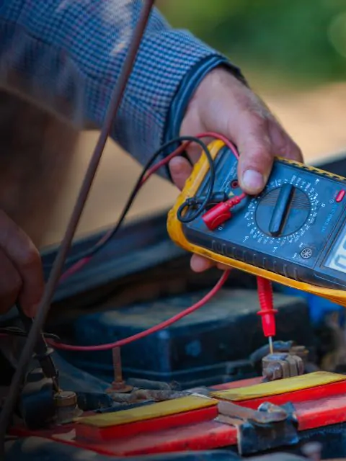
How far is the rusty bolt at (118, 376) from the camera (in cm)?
173.0
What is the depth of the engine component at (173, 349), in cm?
180.5
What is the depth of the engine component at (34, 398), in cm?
162.5
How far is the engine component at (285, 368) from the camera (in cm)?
170.5
